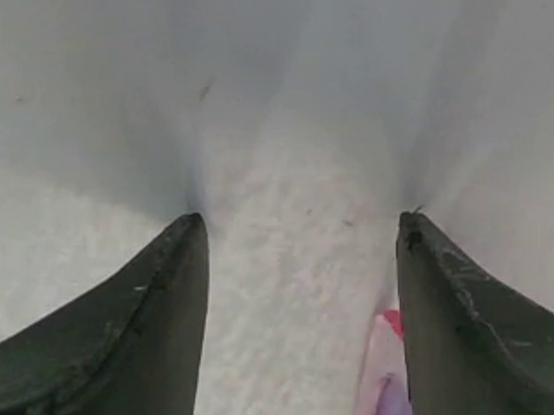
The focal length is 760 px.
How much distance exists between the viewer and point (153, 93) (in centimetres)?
13.7

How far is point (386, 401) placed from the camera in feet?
0.609

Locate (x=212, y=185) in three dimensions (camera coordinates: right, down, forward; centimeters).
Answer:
(-1.2, -0.5, 14.9)

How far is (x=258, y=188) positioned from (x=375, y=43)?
0.037 m

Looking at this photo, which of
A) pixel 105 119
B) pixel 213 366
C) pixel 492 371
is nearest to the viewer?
pixel 492 371

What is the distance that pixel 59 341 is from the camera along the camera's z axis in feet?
0.287

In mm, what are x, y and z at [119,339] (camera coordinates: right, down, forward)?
(-17, 15, 88)

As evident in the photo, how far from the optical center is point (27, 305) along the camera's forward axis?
16.2 cm

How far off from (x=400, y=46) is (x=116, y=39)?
0.165 feet

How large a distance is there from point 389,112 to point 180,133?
0.039 meters

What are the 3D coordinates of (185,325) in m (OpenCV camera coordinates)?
(-0.014, 0.018, 0.118)

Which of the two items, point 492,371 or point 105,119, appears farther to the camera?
point 105,119

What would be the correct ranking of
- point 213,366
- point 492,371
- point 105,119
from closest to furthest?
point 492,371 < point 105,119 < point 213,366

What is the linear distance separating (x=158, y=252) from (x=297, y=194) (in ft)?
0.128

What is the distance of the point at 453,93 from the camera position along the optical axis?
0.463 ft

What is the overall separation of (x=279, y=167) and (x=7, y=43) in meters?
0.054

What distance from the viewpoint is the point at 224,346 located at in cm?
17.3

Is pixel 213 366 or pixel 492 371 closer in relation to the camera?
pixel 492 371

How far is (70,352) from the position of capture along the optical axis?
0.084 metres

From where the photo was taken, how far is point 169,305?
105 mm

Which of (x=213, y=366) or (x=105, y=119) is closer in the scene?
(x=105, y=119)

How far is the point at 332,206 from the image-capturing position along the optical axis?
154mm

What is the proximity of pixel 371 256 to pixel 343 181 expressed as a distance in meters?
0.020
